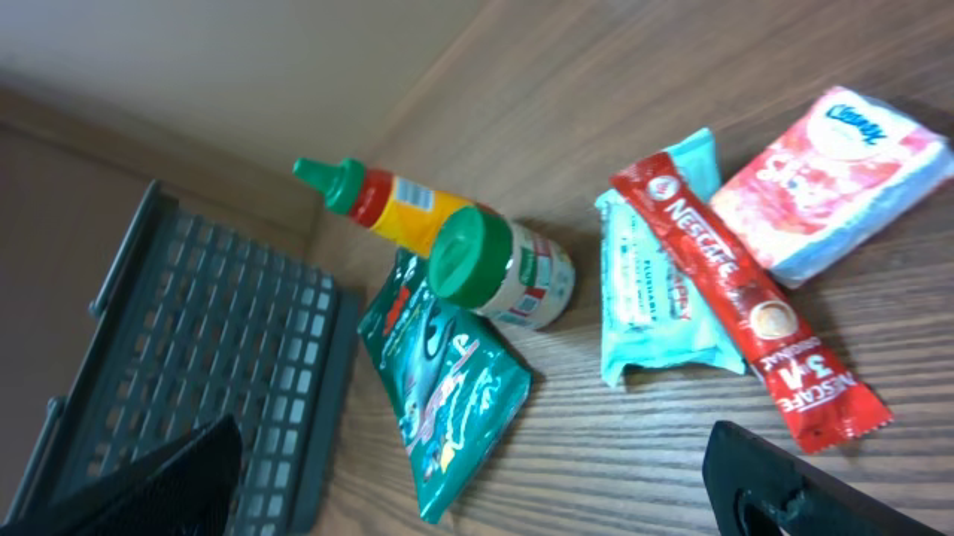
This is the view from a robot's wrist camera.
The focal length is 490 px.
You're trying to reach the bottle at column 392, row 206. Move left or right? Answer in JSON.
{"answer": "left"}
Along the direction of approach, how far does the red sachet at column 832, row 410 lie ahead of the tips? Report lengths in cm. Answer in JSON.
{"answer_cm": 7.4}
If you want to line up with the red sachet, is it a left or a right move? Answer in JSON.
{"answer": "right"}
